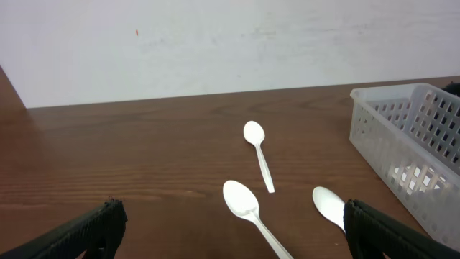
how far the white plastic spoon seen at x=329, y=204 from gripper fingers
23.5 cm away.
